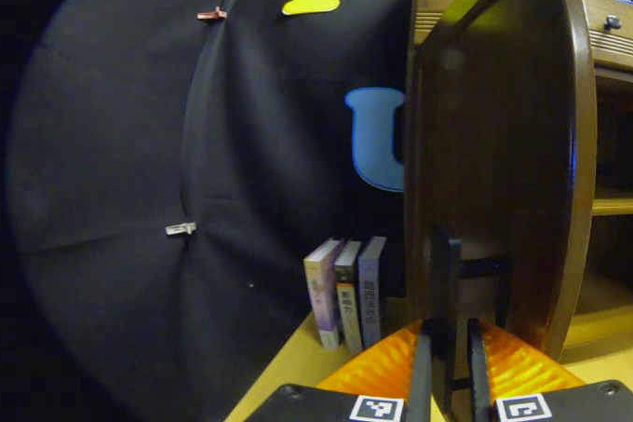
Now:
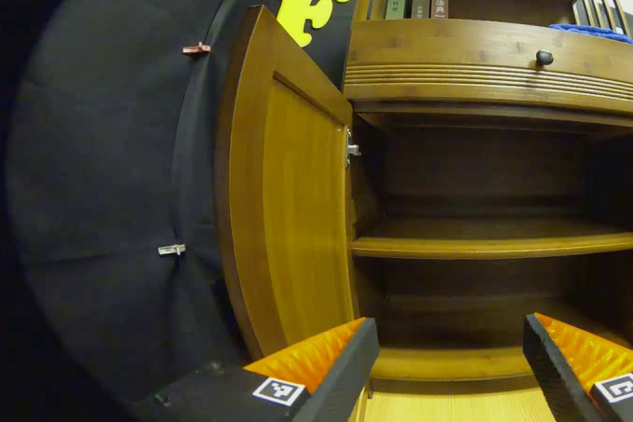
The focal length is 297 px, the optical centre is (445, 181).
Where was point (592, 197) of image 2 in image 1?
[628, 168]
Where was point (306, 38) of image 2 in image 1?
[334, 2]
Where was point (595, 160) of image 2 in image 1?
[631, 131]
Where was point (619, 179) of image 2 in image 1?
out of view
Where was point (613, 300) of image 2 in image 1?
out of view
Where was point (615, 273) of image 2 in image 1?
out of view
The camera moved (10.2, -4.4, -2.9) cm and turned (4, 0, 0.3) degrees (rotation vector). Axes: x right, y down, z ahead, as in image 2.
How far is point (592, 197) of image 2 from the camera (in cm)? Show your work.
Match in image 1: (628, 168)
Lens distortion: too large to triangulate
Estimated depth ≈ 73.0 cm
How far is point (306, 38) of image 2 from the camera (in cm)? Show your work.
Match in image 1: (334, 2)
Lens distortion: too large to triangulate
Estimated depth ≈ 75.8 cm
